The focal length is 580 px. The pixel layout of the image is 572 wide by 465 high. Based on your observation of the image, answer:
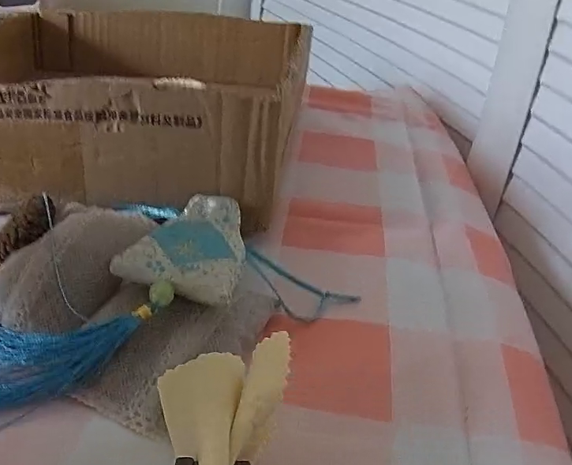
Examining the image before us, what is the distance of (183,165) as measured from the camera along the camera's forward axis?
28.8 cm

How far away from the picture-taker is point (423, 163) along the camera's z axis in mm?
435

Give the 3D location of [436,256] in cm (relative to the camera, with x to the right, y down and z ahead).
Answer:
(8.5, 1.1, 32.3)

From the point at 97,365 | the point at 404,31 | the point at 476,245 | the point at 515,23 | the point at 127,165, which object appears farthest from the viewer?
the point at 404,31

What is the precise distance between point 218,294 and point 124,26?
0.360 metres

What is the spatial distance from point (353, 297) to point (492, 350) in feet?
0.233

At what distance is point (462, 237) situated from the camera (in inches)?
13.44

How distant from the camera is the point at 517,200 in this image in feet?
1.421

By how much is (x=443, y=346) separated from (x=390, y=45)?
0.494 meters

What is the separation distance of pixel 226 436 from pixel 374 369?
0.119 meters

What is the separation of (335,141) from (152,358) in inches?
10.79

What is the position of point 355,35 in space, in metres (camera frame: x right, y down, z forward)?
(0.095, -0.259, 0.741)

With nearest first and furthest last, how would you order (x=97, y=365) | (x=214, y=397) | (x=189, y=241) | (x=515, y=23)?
(x=214, y=397) < (x=97, y=365) < (x=189, y=241) < (x=515, y=23)

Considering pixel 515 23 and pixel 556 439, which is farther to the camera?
pixel 515 23

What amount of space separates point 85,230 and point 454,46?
43.6cm

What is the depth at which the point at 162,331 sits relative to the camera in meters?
0.222

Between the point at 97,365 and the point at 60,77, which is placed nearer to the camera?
the point at 97,365

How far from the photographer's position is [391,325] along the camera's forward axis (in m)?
0.263

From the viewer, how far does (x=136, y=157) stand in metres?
0.287

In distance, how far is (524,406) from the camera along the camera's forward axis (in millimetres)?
228

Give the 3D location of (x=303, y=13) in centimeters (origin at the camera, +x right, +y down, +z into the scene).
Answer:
(3.4, -34.8, 88.9)

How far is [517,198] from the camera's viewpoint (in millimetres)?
433

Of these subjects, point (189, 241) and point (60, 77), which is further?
point (60, 77)
